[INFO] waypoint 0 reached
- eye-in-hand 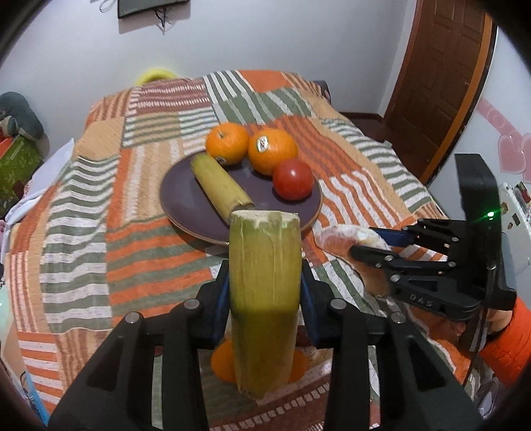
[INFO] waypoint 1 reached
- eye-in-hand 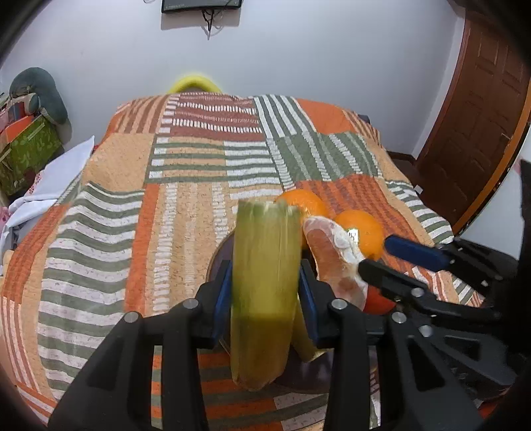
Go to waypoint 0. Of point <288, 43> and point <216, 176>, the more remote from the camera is point <288, 43>.
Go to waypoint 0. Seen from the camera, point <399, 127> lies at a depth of 1627mm.
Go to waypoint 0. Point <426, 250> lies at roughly 220mm from the camera.
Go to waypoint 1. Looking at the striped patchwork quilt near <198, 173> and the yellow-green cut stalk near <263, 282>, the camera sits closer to the yellow-green cut stalk.
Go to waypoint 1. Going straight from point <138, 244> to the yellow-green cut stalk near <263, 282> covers 162mm.
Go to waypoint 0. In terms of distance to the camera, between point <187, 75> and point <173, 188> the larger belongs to point <187, 75>.
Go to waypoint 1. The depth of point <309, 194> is 204mm.
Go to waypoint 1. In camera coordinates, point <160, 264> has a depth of 172mm.
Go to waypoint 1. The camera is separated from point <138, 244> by 182mm.
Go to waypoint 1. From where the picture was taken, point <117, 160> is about 246mm away.
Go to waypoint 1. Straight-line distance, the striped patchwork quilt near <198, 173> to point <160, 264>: 155mm.
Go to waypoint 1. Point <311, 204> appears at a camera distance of 197mm.
